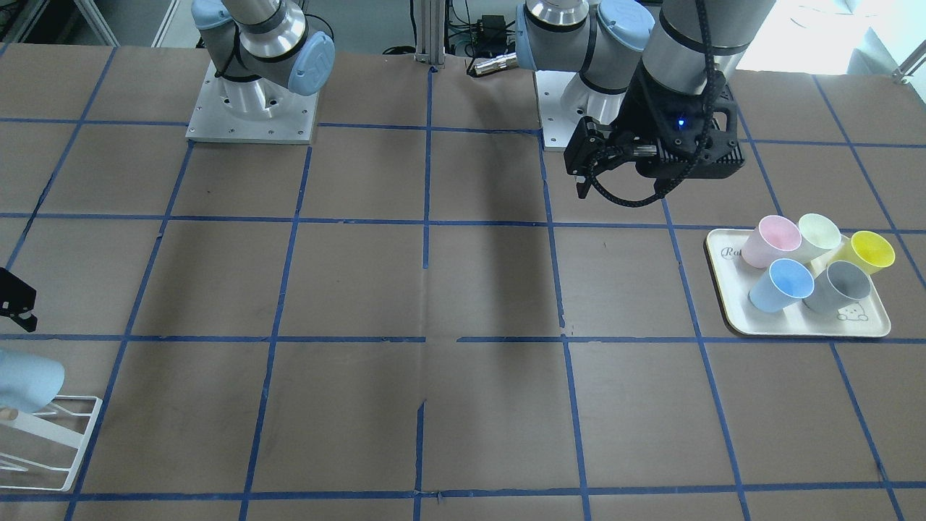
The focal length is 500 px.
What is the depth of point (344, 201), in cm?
98.8
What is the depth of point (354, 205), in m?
0.984
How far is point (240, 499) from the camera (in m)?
0.717
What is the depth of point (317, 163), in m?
1.033
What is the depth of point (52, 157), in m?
1.001
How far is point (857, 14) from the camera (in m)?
2.660
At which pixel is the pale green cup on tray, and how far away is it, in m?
(818, 235), 0.937 m
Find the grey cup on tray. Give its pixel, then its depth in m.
(840, 283), 0.888 m
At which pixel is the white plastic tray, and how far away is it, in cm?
(868, 315), 90.9 cm
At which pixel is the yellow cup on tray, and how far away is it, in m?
(866, 249), 0.923 m
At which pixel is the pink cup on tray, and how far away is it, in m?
(775, 235), 0.936 m
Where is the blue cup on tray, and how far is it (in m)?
(786, 282), 0.895 m
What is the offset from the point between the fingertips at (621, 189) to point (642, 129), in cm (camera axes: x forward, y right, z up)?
-11.8, -1.7, 3.7
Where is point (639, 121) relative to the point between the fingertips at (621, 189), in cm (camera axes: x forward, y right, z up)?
-12.0, -2.1, 4.3
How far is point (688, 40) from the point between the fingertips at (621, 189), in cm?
21.4
